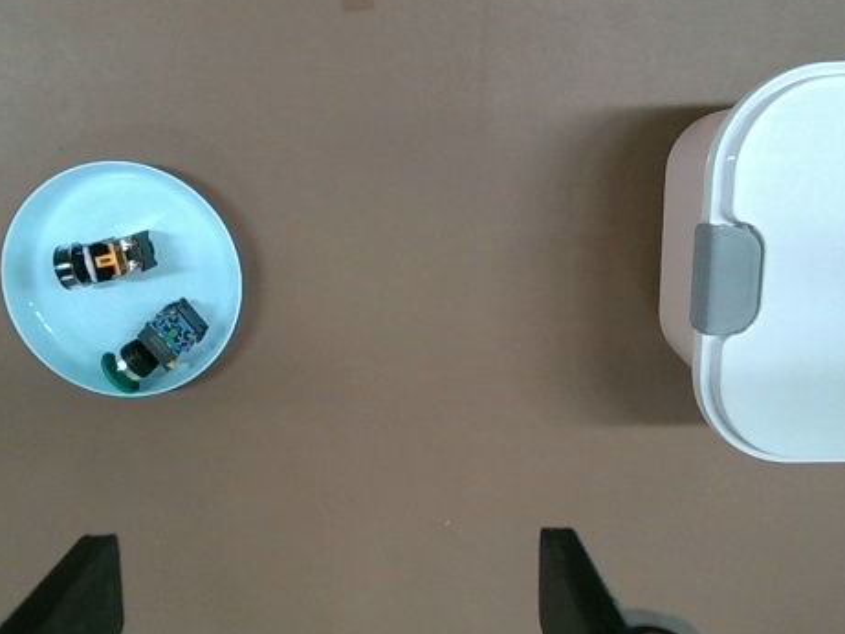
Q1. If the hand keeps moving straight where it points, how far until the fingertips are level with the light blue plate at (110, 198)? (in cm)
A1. 39cm.

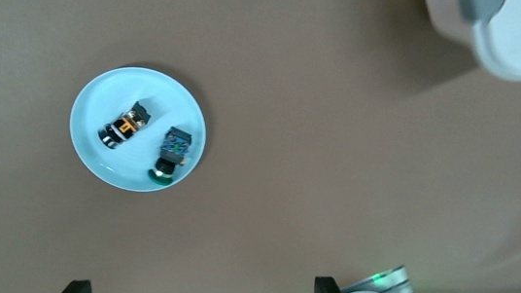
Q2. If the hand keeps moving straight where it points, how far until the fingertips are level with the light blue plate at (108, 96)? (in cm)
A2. 36cm.

